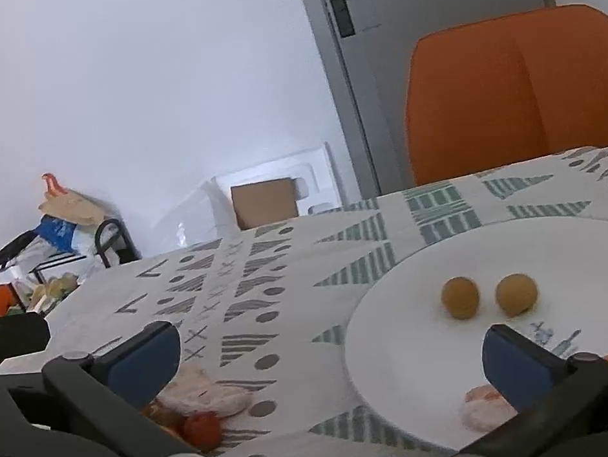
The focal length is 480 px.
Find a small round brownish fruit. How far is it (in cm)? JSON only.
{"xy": [460, 296], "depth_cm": 29.8}
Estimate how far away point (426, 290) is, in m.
0.316
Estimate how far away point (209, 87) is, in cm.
170.4
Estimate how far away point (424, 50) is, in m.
0.746
